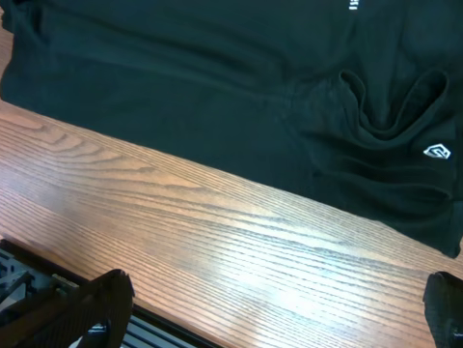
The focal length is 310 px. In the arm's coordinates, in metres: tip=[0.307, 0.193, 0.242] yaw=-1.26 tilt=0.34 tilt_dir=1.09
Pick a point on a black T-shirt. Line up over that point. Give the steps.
Black T-shirt: pixel (335, 98)
Going straight down, the gripper lands at: (333, 169)
Gap right in the picture: about -0.002 m
Gap up in the picture: about 0.067 m
Picture right, in the arm's axes = (cos(yaw), sin(yaw)) = (cos(-1.26), sin(-1.26)) = (0.306, -0.952)
Picture up, in the arm's axes = (-sin(yaw), cos(yaw)) = (0.952, 0.306)
Move = gap right * picture right + gap up * picture up = -0.002 * (0.306, -0.952) + 0.067 * (0.952, 0.306) = (0.063, 0.022) m
Goal = tip + move = (0.307, 0.193) + (0.063, 0.022) = (0.370, 0.215) m
Length of the move = sqrt(0.063^2 + 0.022^2) = 0.067 m
Lined up to begin with (within 0.02 m)? 0.067 >= 0.02, so no
